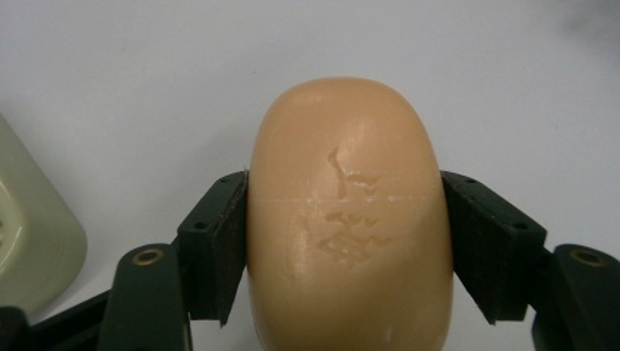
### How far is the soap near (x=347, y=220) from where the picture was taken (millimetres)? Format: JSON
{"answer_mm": 76}

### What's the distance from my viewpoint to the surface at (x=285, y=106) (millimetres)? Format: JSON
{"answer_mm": 92}

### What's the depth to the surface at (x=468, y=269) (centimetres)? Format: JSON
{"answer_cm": 8.0}

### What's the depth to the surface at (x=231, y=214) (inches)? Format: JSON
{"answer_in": 3.1}

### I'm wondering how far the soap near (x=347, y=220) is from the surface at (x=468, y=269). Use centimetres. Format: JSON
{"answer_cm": 3.4}

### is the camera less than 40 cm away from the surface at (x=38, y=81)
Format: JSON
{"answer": true}

